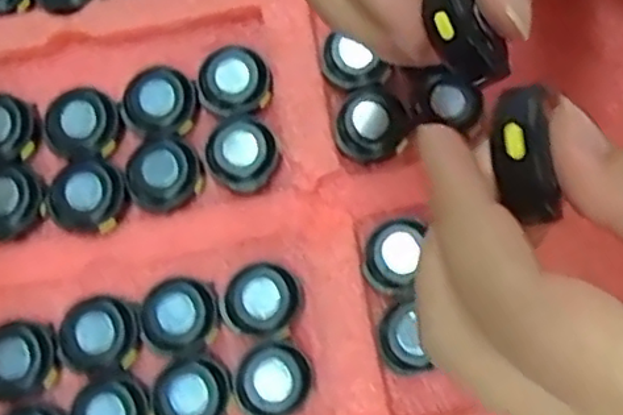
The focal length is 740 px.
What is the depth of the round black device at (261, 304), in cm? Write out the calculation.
Endpoints: (223, 300), (300, 300)
Real size ≈ 2.9 cm
Size in the image = 300 - 223 = 77 px
Depth = focal length × real size / size in the image = 740 × 2.9 / 77 = 27.9 cm
